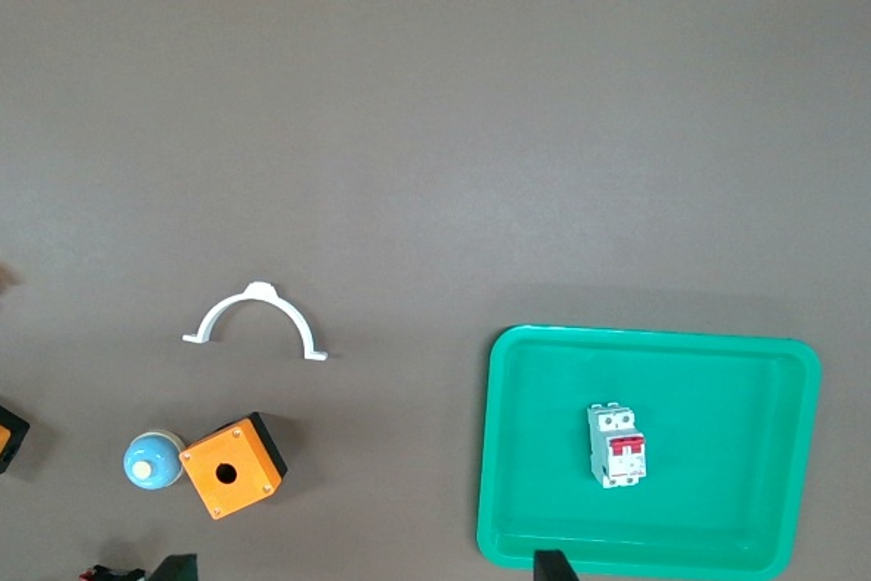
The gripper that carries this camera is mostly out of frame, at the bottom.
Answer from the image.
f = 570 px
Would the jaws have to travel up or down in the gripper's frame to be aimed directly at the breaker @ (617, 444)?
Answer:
down
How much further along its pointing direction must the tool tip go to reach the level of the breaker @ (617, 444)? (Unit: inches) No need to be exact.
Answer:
15 in
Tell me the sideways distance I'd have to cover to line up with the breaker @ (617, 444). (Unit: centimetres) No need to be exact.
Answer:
22 cm right
